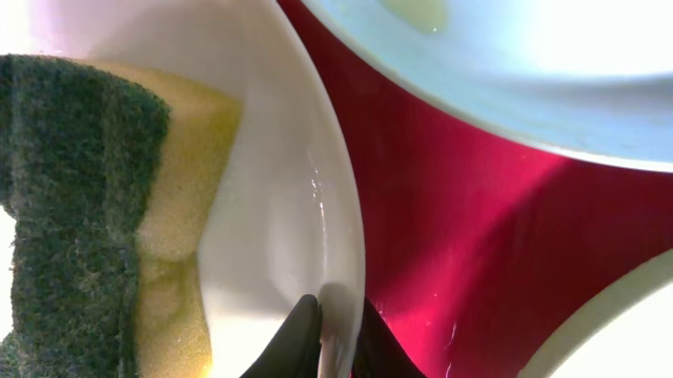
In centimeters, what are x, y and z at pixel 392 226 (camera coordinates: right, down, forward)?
(1.7, 1.1, 9.7)

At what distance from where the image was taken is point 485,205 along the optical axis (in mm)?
90

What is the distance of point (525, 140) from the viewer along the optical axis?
0.068m

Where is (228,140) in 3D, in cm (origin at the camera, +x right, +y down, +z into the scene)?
(-3.0, -1.3, 9.6)

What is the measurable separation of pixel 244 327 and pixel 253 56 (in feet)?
0.267

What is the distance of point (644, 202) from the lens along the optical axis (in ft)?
0.263

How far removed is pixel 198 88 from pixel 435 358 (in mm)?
105

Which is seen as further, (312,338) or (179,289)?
(179,289)

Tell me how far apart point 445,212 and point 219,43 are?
0.077 metres

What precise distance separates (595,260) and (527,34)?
0.057 metres

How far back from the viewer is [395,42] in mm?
78

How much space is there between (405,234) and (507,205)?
1.09 inches

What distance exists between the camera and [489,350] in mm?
95

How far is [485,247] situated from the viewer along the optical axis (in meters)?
0.090

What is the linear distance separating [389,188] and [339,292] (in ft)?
0.105

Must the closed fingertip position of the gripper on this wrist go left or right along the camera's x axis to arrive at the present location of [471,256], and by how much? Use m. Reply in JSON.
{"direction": "right", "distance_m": 0.038}

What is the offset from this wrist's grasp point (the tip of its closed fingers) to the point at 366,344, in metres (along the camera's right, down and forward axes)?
(0.007, -0.004, -0.028)

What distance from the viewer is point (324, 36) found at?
0.088 meters

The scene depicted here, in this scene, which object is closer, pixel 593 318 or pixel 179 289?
pixel 593 318

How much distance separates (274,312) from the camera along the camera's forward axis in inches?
4.13

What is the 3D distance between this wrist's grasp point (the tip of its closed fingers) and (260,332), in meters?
0.028

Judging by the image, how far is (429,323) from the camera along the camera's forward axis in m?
0.101

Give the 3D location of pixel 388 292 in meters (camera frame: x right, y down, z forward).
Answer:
(0.016, 0.031, 0.102)

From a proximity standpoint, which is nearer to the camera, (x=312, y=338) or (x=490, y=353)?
(x=312, y=338)
